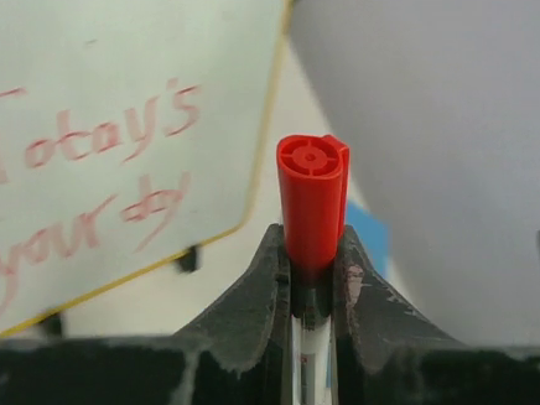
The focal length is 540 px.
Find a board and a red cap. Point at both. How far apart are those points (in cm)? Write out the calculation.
Board: pixel (56, 89), depth ~ 36.4 cm
Red cap: pixel (311, 156), depth ~ 9.4 cm
Offset across the image ~ 18.8 cm
Depth offset = 36.4 - 9.4 = 27.0 cm
Distance = sqrt(offset across the image**2 + depth offset**2) = sqrt(18.8**2 + 27.0**2) = 32.9 cm
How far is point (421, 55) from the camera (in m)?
0.873
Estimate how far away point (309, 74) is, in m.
1.025
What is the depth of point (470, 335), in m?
0.838
